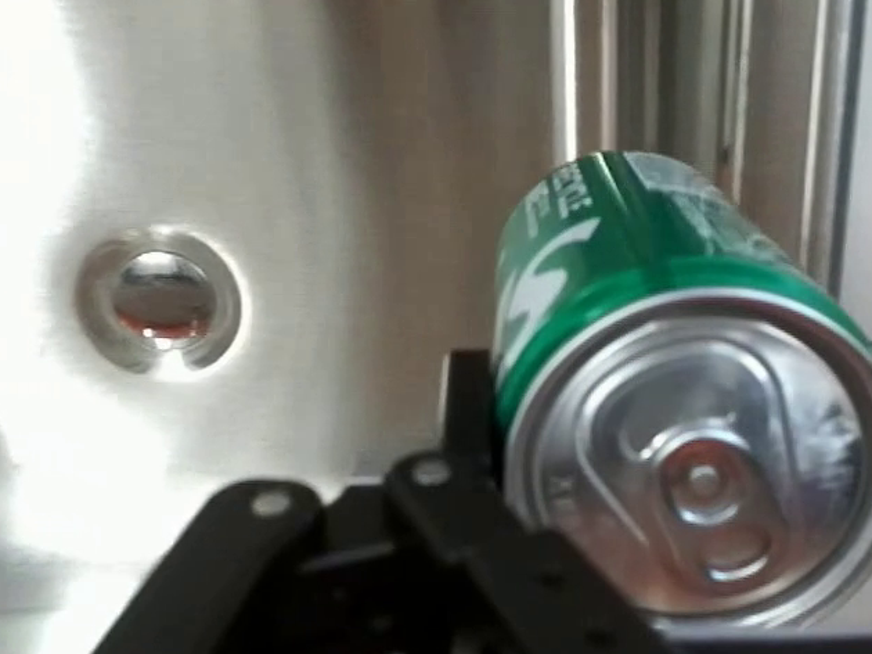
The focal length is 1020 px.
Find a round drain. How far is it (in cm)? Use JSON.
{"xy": [155, 279], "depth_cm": 40.5}
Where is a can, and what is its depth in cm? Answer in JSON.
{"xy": [702, 424], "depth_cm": 13.3}
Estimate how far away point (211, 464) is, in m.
0.433
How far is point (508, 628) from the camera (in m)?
0.090
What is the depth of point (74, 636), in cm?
44.2
